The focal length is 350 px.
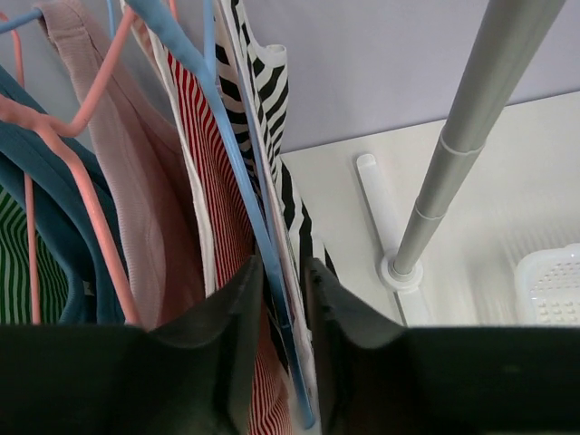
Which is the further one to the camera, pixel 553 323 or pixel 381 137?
pixel 381 137

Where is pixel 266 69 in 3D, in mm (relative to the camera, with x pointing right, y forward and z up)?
(-21, 299, 129)

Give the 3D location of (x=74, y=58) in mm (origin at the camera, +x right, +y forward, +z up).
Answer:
(-123, 199, 92)

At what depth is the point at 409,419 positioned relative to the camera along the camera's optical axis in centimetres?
3.9

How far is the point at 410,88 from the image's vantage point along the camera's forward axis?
488mm

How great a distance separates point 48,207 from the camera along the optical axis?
25.3 centimetres

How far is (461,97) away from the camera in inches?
5.67

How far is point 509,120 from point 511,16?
0.53 metres

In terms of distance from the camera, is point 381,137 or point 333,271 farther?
point 381,137

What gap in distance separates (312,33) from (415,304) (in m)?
0.35

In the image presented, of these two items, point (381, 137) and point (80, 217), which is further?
point (381, 137)

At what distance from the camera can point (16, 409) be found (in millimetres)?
30

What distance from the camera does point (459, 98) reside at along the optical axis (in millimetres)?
147

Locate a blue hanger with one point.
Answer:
[230,135]

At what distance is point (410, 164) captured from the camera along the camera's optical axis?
21.59 inches

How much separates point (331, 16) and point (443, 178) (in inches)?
9.94

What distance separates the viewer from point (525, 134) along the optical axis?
21.13 inches

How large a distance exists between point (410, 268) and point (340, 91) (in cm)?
24.9
